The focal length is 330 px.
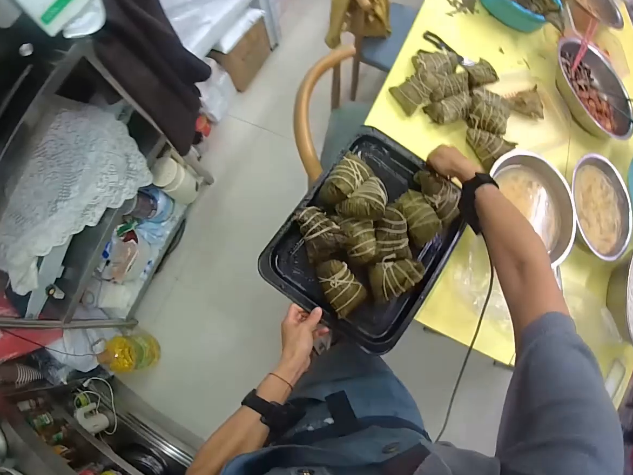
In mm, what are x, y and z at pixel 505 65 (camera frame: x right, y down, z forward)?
(521, -436, 692)

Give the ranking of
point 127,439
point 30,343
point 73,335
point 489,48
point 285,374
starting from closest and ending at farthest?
point 285,374
point 489,48
point 30,343
point 73,335
point 127,439

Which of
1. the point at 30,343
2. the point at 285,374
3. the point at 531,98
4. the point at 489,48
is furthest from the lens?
the point at 30,343

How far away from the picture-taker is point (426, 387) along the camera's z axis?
202.0 centimetres

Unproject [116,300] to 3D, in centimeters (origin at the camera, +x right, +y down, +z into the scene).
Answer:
(-86.2, 29.2, 124.3)

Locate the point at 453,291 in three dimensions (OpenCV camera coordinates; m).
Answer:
(0.259, 0.103, 0.581)

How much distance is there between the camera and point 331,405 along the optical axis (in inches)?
17.84

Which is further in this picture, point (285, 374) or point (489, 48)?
point (489, 48)

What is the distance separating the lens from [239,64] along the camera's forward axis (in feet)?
4.50

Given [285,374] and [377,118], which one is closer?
[285,374]

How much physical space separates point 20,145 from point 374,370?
111.3 centimetres

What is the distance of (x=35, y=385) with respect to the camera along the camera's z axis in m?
0.87

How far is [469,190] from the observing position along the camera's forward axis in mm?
448

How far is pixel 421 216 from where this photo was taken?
56.3 centimetres

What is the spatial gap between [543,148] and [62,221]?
133.4cm

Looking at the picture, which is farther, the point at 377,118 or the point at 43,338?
the point at 43,338

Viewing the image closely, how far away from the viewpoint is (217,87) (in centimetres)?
138.7

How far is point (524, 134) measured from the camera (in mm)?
672

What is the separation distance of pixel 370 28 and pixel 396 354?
1.85 metres

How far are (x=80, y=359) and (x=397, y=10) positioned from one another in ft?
8.59

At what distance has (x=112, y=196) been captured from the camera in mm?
888

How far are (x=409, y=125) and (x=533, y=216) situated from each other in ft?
1.06

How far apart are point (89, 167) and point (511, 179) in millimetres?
1089
